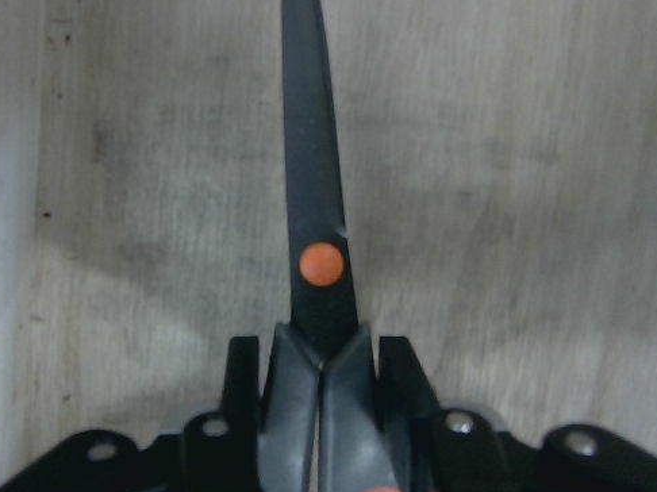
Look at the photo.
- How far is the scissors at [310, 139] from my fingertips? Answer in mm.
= 72
